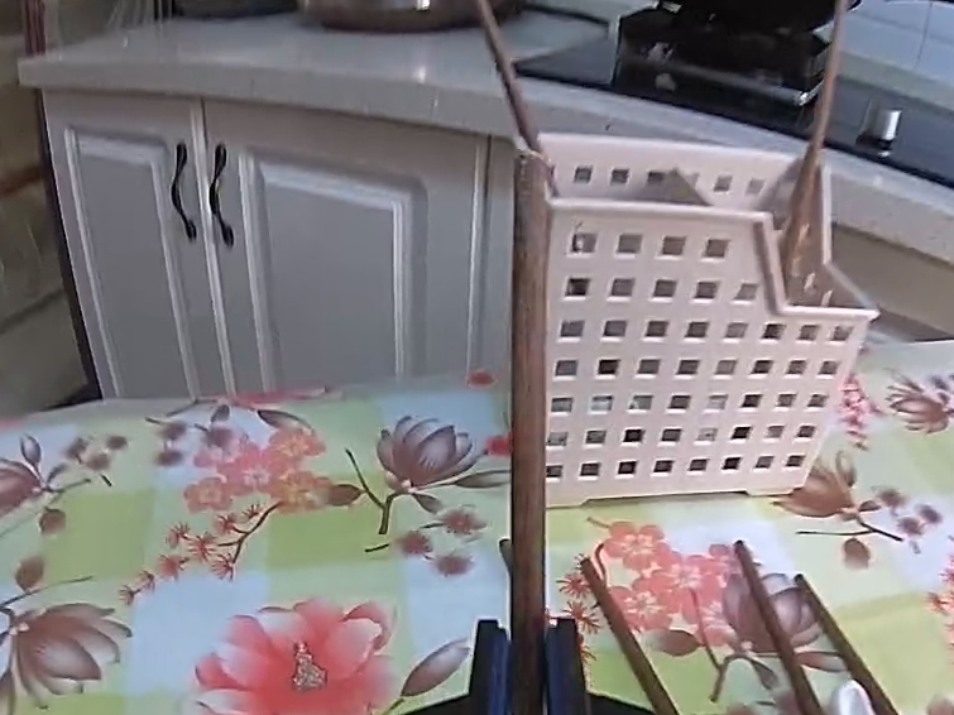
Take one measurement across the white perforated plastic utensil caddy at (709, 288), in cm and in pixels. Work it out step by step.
Real span ≈ 15.8 cm
Edge pixels: (708, 147), (712, 491)
Span in pixels = √((712 - 708)² + (491 - 147)²) = 344 px
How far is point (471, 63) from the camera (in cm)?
70.6
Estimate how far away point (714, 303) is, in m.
0.29
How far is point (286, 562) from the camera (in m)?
0.31
